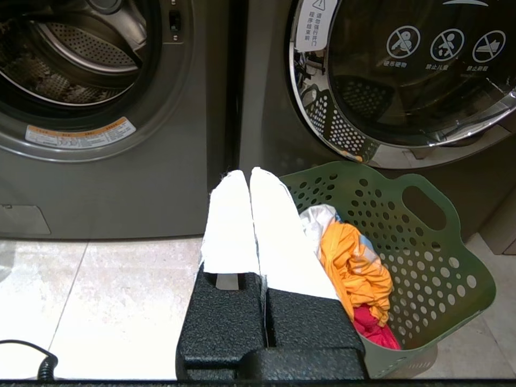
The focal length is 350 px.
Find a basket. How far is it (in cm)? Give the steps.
Location: (423, 252)
Opposite edges: (356, 163), (438, 340)
Span in the image = sqrt((438 - 356)^2 + (340 - 163)^2) = 195 px
Physical span: about 37.2 cm
Depth = focal length * physical span / span in the image = 350 * 37.2 / 195 = 66.8 cm
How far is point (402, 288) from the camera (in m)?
0.726
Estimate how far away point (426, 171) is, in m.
0.759
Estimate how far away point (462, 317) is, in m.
0.587
